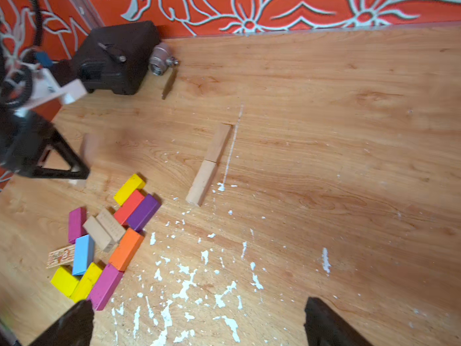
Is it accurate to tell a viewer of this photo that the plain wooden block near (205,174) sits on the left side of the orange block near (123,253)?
no

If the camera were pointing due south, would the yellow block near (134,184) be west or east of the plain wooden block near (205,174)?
east

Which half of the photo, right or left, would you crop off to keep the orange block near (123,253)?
right

